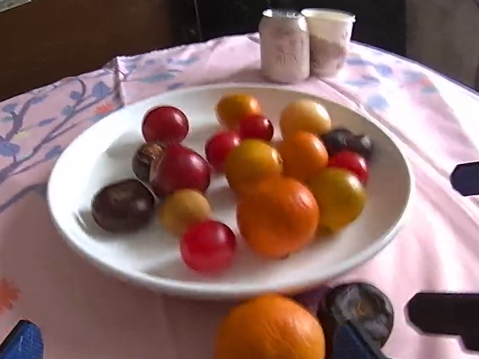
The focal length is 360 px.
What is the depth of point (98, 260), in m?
0.17
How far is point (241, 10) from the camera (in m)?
1.00
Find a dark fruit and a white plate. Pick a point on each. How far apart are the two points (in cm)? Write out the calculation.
Dark fruit: pixel (122, 207), depth ≈ 22.2 cm
White plate: pixel (145, 257), depth ≈ 20.8 cm
Gap across the image ≈ 3.4 cm
Depth gap = 22.2 - 20.8 = 1.4 cm
Distance = √(gap across the image² + depth gap²) = √(3.4² + 1.4²) = 3.7 cm
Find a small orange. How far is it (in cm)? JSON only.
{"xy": [268, 341], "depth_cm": 12.8}
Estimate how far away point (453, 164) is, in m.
0.26
